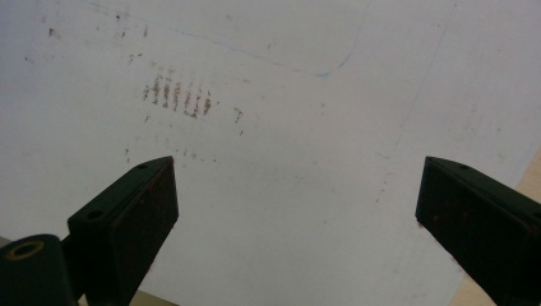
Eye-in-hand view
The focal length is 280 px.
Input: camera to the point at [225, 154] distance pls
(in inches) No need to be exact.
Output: 12
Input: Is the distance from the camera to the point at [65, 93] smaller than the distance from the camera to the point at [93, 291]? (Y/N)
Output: N
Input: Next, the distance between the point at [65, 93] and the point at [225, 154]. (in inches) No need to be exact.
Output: 7
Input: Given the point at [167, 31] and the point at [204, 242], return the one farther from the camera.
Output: point at [204, 242]
